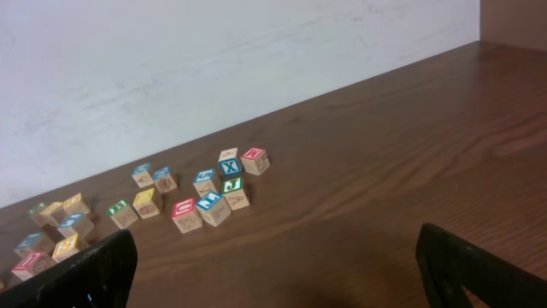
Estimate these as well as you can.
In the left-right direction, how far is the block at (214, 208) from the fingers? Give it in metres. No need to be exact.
0.07 metres to the left
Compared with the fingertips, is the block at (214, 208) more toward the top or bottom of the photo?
top
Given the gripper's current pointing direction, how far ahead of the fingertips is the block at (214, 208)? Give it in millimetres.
approximately 220 millimetres
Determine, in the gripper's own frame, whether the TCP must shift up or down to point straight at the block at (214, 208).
down
